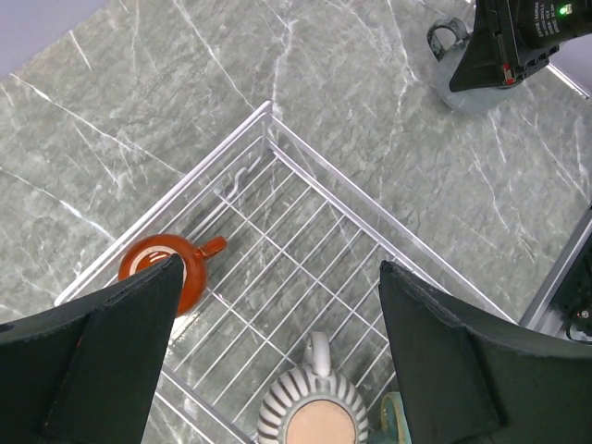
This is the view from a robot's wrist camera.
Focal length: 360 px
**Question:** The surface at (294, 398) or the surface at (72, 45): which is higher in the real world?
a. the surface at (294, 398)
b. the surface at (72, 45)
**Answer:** a.

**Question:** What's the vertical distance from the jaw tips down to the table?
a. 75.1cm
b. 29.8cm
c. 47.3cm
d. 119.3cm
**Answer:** b.

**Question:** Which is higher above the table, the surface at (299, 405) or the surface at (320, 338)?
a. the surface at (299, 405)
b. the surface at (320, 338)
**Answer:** a.

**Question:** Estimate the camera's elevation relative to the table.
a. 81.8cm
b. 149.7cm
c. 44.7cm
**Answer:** c.

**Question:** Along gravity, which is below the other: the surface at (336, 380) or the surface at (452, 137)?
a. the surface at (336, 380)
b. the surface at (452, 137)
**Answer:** b.

